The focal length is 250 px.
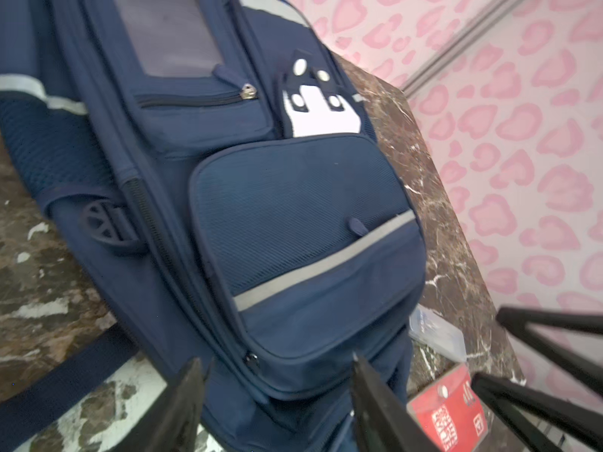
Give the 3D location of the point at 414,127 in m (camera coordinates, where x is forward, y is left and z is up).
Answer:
(0.664, -0.278, 0.231)

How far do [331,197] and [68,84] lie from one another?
0.711ft

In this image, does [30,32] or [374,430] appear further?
[30,32]

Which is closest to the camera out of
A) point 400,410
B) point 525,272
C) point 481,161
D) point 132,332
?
point 400,410

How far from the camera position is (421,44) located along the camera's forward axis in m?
0.635

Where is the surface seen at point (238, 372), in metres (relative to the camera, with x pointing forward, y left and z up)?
(0.162, 0.042, -0.090)

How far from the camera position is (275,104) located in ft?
0.808

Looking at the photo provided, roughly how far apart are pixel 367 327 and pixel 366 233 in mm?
78

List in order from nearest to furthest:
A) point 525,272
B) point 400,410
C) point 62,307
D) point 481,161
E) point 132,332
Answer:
point 400,410, point 132,332, point 62,307, point 525,272, point 481,161

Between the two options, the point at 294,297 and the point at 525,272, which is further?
the point at 525,272

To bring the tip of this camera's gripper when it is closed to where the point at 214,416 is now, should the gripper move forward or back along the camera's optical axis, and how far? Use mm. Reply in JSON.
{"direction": "forward", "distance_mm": 39}

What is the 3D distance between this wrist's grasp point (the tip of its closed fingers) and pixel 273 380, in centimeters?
9.2

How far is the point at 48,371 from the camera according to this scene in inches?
5.30

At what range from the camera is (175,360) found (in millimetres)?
134

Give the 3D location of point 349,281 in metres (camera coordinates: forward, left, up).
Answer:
(0.216, -0.038, -0.043)

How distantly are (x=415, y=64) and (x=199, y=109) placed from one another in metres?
0.685

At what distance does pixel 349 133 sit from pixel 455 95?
54.7cm

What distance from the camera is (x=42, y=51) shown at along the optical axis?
15.6 cm

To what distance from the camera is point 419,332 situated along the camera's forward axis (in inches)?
13.54

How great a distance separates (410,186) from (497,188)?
0.774 ft

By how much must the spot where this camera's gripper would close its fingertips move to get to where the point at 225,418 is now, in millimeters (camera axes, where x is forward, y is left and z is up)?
(45, 32, -50)

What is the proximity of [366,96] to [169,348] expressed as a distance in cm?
57.1

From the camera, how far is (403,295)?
235 millimetres

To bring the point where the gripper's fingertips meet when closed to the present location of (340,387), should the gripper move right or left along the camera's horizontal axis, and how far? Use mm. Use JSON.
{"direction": "right", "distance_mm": 38}

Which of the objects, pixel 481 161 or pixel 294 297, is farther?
pixel 481 161

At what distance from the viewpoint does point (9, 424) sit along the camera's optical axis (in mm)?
118

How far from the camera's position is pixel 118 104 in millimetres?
162
